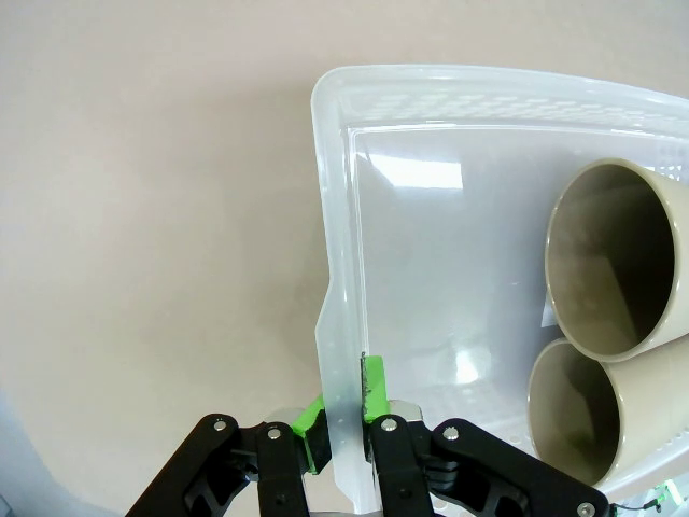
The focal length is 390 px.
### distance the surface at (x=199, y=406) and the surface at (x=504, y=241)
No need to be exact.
approx. 23 cm

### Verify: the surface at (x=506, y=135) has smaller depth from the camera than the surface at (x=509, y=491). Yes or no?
no

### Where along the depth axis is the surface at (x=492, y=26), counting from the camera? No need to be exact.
approx. 17 cm

